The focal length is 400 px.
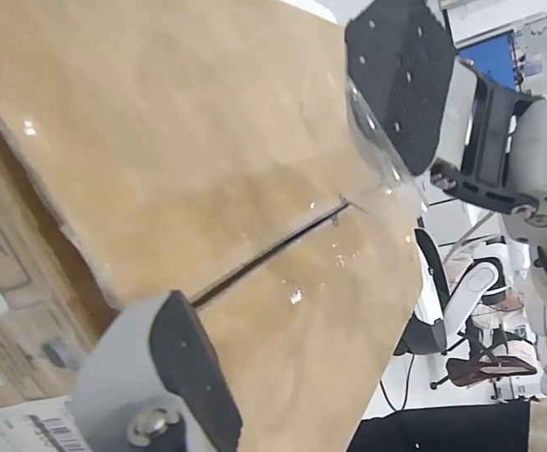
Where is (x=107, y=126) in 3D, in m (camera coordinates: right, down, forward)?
(-0.047, -0.028, 0.136)

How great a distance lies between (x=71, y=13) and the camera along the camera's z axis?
0.140 metres

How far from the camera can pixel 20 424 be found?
0.167 m

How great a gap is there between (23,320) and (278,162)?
0.120 meters

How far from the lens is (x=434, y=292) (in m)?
2.044

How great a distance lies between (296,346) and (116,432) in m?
0.106

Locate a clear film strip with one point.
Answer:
(376,148)

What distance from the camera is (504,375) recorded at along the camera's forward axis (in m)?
2.475

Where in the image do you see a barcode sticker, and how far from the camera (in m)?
[60, 447], 0.159 m

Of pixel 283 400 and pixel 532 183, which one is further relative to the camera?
pixel 283 400

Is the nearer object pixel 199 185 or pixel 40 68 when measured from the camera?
pixel 40 68

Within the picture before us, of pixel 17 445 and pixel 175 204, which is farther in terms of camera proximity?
pixel 17 445

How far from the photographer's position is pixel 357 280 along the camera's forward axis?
0.248 meters

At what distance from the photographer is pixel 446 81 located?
13.2 centimetres

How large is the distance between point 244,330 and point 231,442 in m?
0.060

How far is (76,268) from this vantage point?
0.123m

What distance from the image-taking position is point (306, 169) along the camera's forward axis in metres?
0.224

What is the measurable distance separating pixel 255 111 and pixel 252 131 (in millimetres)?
13

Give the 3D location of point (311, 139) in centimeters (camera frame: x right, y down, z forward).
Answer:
(2.2, -4.8, 23.7)
